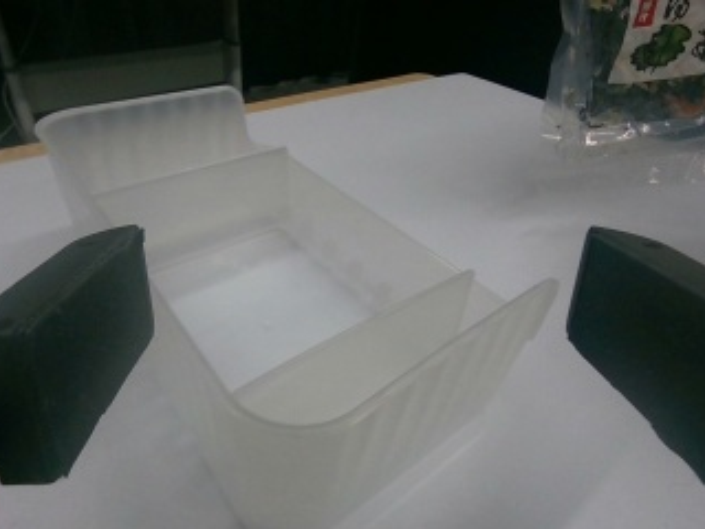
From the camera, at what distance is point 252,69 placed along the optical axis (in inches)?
90.82

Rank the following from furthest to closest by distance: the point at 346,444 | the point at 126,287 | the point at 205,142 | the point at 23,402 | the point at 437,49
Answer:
the point at 437,49 → the point at 205,142 → the point at 346,444 → the point at 126,287 → the point at 23,402

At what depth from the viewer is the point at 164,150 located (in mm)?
281

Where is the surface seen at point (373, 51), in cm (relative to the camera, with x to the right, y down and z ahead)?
(6.5, -68.1, 152.7)

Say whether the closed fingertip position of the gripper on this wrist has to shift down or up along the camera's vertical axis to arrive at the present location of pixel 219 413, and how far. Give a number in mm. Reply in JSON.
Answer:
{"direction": "down", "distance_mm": 34}

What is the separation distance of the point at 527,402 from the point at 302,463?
0.498 feet

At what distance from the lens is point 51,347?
63 mm

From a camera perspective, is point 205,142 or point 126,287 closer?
point 126,287

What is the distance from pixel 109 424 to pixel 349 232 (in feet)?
0.521

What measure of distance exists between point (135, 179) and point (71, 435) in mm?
238

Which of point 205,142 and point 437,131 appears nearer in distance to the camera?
point 205,142

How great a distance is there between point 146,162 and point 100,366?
0.752 feet

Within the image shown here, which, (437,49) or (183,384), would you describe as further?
(437,49)

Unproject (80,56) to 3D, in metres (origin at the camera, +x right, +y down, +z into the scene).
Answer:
(-0.996, -0.762, 1.682)

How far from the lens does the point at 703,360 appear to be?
0.222ft

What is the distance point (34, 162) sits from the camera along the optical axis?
1.253 ft

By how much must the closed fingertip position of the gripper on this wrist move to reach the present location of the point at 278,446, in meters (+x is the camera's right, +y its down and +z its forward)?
(-0.023, 0.038, 0.003)

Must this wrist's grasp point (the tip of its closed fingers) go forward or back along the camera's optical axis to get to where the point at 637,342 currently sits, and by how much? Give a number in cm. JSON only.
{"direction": "back", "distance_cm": 3.5}

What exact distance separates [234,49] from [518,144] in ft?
5.041

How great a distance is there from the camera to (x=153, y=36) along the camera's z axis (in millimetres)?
1809

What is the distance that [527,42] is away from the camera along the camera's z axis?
118.8cm

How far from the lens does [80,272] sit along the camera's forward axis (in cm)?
7.3

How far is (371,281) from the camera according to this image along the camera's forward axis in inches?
10.99

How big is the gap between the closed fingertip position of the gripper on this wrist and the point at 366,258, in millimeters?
165

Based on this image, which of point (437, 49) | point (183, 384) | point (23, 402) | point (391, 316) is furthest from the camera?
point (437, 49)

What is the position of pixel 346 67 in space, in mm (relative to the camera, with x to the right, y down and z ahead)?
(-34, -1098, 2649)

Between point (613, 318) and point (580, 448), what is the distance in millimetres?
166
